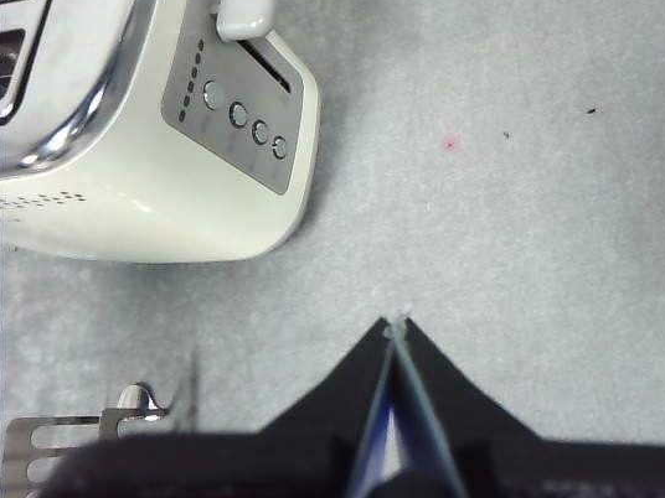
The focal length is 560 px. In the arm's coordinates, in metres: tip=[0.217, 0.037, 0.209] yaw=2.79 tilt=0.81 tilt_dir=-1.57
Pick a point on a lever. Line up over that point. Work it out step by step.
Lever: at (246, 13)
Where the gripper would land: (524, 392)
Gap right in the picture ≈ -0.097 m
Gap up in the picture ≈ 0.163 m
Picture right, in the arm's axes = (cos(yaw), sin(yaw)) = (cos(2.79), sin(2.79)) = (-0.939, 0.344)
Picture up, in the arm's axes = (-sin(yaw), cos(yaw)) = (-0.344, -0.939)
Move = gap right × picture right + gap up × picture up = -0.097 × (-0.939, 0.344) + 0.163 × (-0.344, -0.939) = (0.035, -0.186) m
New position = tip + move = (0.217, 0.037) + (0.035, -0.186) = (0.252, -0.149) m
Length of the move = √(0.035² + (-0.186)²) = 0.189 m
Lined up already (within 0.02 m)? 0.189 ≥ 0.02, so no
